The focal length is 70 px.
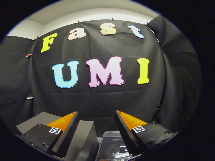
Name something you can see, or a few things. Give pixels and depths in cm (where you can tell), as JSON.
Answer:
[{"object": "grey box-like block", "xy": [83, 136], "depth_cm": 18.8}, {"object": "dark glossy panel", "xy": [112, 144]}, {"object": "white ceiling strip", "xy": [95, 13]}]

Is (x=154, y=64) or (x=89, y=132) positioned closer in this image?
(x=89, y=132)

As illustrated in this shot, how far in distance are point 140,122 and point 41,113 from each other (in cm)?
55.6

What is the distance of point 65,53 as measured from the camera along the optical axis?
0.646m

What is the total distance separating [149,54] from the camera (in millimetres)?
734

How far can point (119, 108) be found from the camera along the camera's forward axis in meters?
0.752

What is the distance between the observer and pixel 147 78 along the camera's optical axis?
29.44 inches

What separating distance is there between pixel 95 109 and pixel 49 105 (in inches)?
24.18

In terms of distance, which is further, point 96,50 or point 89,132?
point 96,50

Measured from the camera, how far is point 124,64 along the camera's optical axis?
71.2 cm

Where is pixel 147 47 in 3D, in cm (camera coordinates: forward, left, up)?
(72.7, -51.4, 47.7)

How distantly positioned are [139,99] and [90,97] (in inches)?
21.56

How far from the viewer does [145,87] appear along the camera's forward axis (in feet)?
2.478

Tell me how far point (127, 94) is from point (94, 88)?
0.348 m

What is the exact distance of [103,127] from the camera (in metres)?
0.769

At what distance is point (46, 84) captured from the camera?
2.103 feet

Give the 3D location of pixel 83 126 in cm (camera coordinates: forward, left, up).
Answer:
(25.2, 9.6, -23.5)

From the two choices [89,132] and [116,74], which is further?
[116,74]
